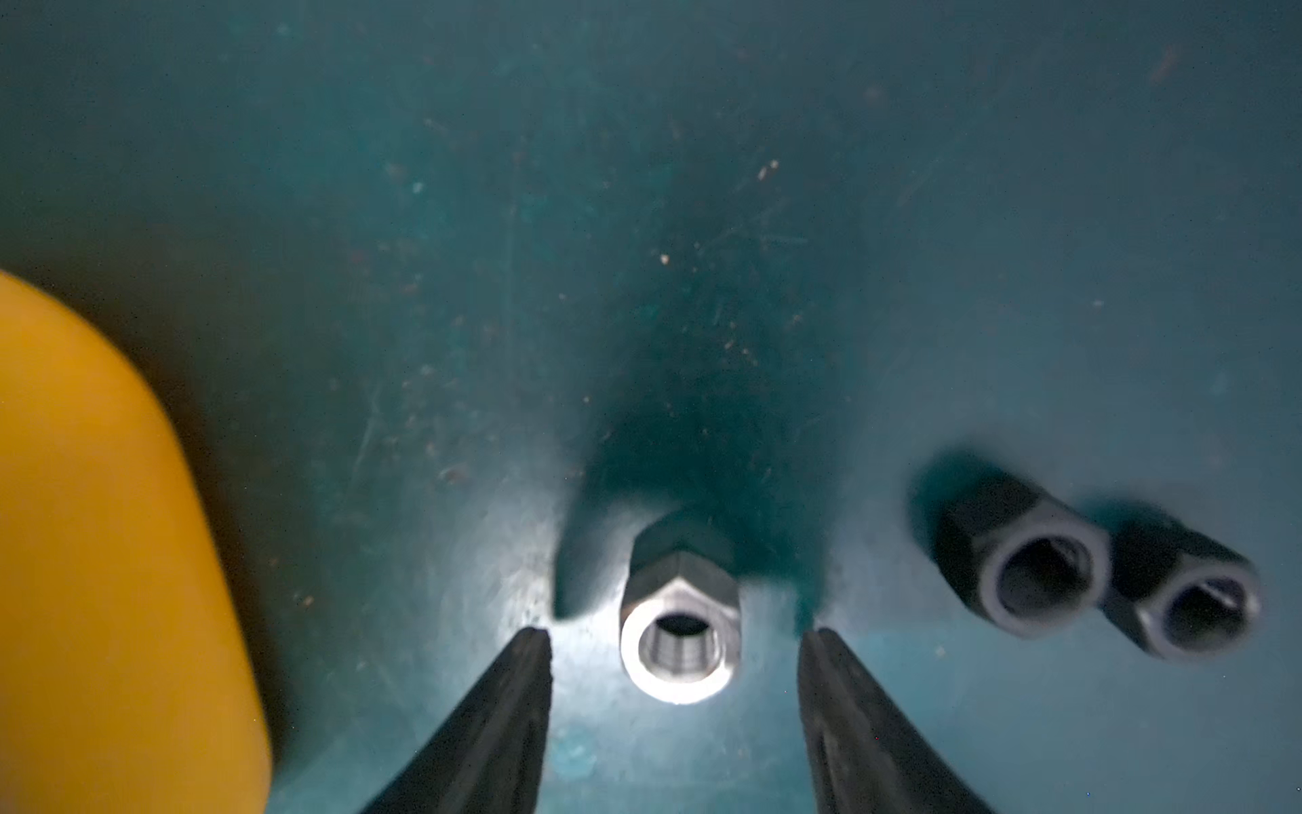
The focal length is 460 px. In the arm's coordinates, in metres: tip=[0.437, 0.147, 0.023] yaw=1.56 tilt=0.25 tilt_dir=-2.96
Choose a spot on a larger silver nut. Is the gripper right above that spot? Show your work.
Larger silver nut: pixel (680, 608)
Going straight down, the gripper lands at: (660, 660)
Offset right in the picture ≈ 0.004 m
Offset up in the picture ≈ 0.015 m
Picture right, in the arm's axes = (cos(yaw), sin(yaw)) = (cos(1.56), sin(1.56)) = (0.011, 1.000)
Picture up, in the arm's axes = (-sin(yaw), cos(yaw)) = (-1.000, 0.011)
Move = offset right × picture right + offset up × picture up = 0.004 × (0.011, 1.000) + 0.015 × (-1.000, 0.011) = (-0.015, 0.004) m
Goal = tip + move = (0.437, 0.147) + (-0.015, 0.004) = (0.422, 0.151) m
Distance to move = √((-0.015)² + 0.004²) = 0.016 m
Lined up (within 0.02 m)? 0.016 < 0.02, so yes
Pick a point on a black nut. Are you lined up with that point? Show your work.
Black nut: pixel (1024, 557)
Going straight down, the gripper lands at: (660, 660)
Offset right in the picture ≈ 0.072 m
Offset up in the picture ≈ 0.022 m
Picture right, in the arm's axes = (cos(yaw), sin(yaw)) = (cos(1.56), sin(1.56)) = (0.011, 1.000)
Picture up, in the arm's axes = (-sin(yaw), cos(yaw)) = (-1.000, 0.011)
Move = offset right × picture right + offset up × picture up = 0.072 × (0.011, 1.000) + 0.022 × (-1.000, 0.011) = (-0.021, 0.072) m
Goal = tip + move = (0.437, 0.147) + (-0.021, 0.072) = (0.416, 0.219) m
Distance to move = √((-0.021)² + 0.072²) = 0.075 m
Lined up (within 0.02 m)? 0.075 ≥ 0.02, so no
